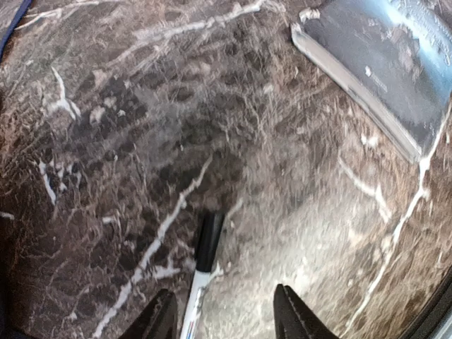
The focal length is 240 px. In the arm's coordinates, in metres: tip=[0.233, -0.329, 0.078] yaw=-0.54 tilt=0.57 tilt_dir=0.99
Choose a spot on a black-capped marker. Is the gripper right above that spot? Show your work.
Black-capped marker: pixel (208, 244)
Going straight down, the gripper lands at: (222, 263)
Offset right in the picture: about -0.009 m
Offset up in the picture: about 0.015 m
Picture right, in the arm's axes = (cos(yaw), sin(yaw)) = (cos(-0.54), sin(-0.54)) = (0.858, -0.514)
Picture up, in the arm's axes = (-sin(yaw), cos(yaw)) = (0.514, 0.858)
Move = offset right * picture right + offset up * picture up = -0.009 * (0.858, -0.514) + 0.015 * (0.514, 0.858) = (0.000, 0.017) m
New position = tip + move = (0.233, -0.329) + (0.000, 0.017) = (0.233, -0.312) m
Distance to move = sqrt(0.000^2 + 0.017^2) = 0.017 m
Lined up (within 0.02 m)? 0.017 < 0.02, so yes
